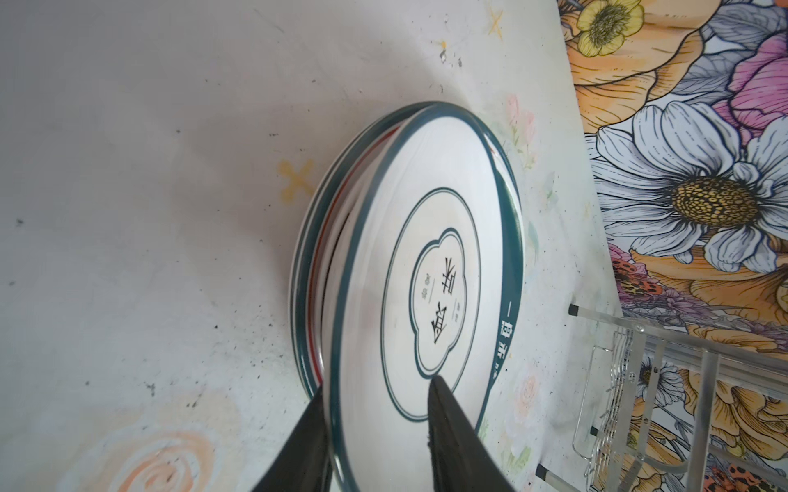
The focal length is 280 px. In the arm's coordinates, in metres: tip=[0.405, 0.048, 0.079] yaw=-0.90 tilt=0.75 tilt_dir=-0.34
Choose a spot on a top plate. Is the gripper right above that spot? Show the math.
Top plate: at (426, 273)
Spot straight below the gripper: (300, 328)
Error right in the picture ≈ 0.063 m
Error up in the picture ≈ 0.024 m
Picture right, in the arm's axes = (cos(yaw), sin(yaw)) = (cos(-0.90), sin(-0.90)) = (0.622, -0.783)
Picture up, in the arm's axes = (-sin(yaw), cos(yaw)) = (0.783, 0.622)
Move = error right × picture right + error up × picture up = 0.063 × (0.622, -0.783) + 0.024 × (0.783, 0.622) = (0.058, -0.034) m
Goal = tip + move = (0.405, 0.048) + (0.058, -0.034) = (0.463, 0.014) m
Length of the move = √(0.058² + (-0.034)²) = 0.067 m
Lined up (within 0.02 m)? 0.067 ≥ 0.02, so no
